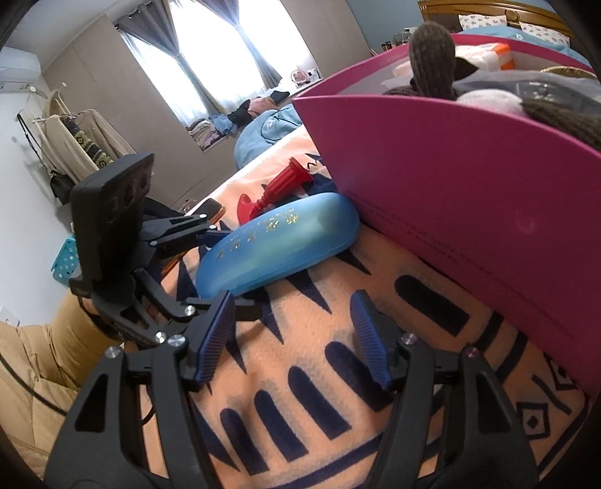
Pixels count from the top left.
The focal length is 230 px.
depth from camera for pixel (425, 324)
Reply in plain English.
The camera is separated from pixel (425, 324) by 107 millimeters.

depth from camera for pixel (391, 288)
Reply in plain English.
The camera is separated from pixel (391, 288) by 132 millimeters.

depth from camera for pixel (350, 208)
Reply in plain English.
The camera is separated from pixel (350, 208) by 165 millimeters.

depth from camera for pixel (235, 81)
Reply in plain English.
The camera is separated from pixel (235, 81) by 1932 millimeters.

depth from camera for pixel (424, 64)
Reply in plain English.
The camera is separated from pixel (424, 64) by 60 millimeters.

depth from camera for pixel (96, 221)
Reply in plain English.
The camera is separated from pixel (96, 221) by 102 millimeters.

